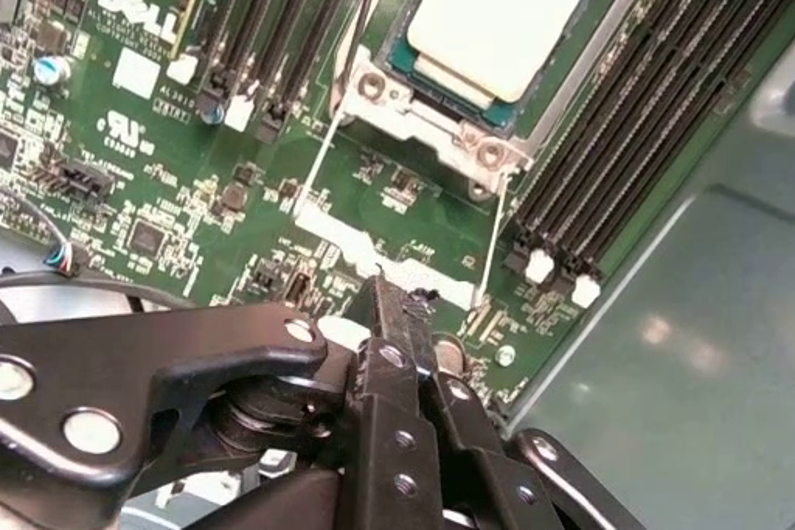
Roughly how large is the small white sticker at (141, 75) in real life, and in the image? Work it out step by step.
Physical size ~ 1.3 cm
Edge pixels: (119, 66), (156, 81)
Size in the image = sqrt((156 - 119)**2 + (81 - 66)**2) = 40 px
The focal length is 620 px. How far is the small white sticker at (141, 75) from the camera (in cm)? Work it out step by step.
Distance from the camera = focal length * physical size / size in the image = 620 * 1.3 / 40 = 20.1 cm
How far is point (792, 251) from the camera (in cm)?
16.4
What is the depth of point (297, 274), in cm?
22.4
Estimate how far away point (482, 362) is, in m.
0.25
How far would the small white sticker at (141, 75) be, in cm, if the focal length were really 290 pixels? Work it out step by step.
Distance from the camera = focal length * physical size / size in the image = 290 * 1.3 / 40 = 9.4 cm
